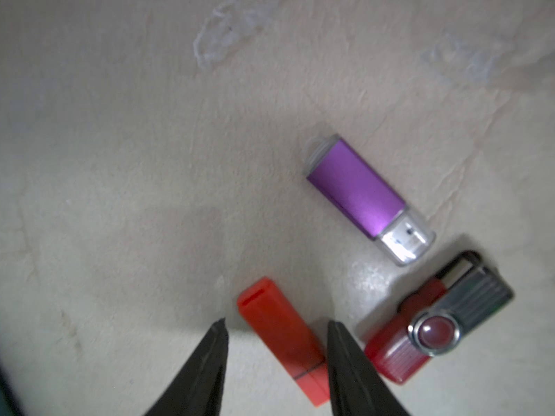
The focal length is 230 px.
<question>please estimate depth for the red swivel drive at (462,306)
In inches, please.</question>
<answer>3.0</answer>
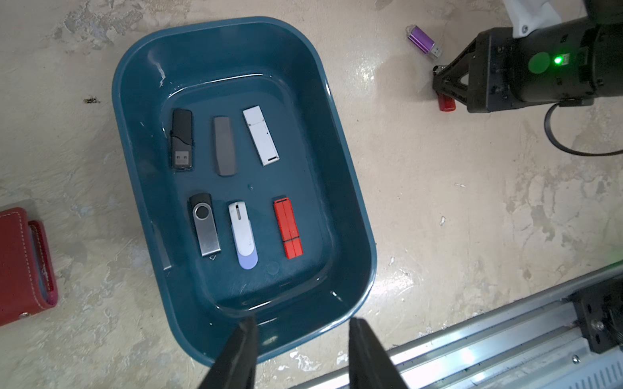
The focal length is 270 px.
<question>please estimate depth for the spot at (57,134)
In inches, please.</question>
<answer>9.1</answer>
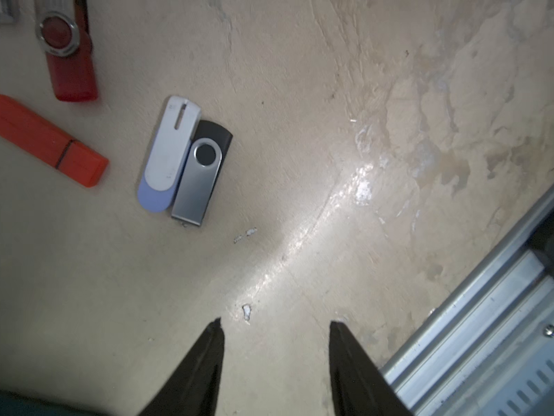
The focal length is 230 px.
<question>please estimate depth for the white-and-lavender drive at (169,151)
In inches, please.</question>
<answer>4.9</answer>
